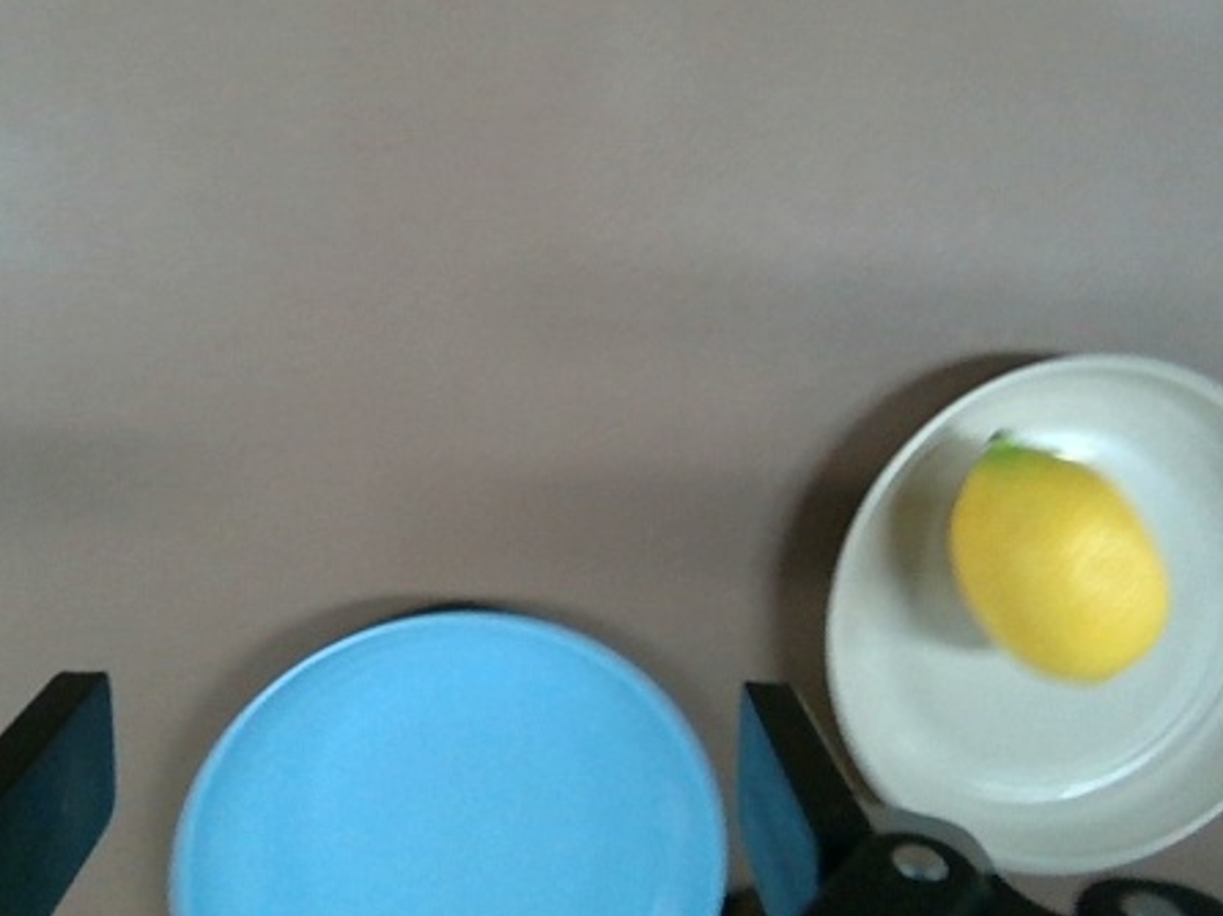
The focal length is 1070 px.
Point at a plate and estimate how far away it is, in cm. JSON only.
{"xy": [1073, 777], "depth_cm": 41.1}
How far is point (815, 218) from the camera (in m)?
0.398
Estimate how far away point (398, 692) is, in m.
0.390
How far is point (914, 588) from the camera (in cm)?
40.0
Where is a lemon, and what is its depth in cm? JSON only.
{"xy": [1062, 571], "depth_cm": 34.6}
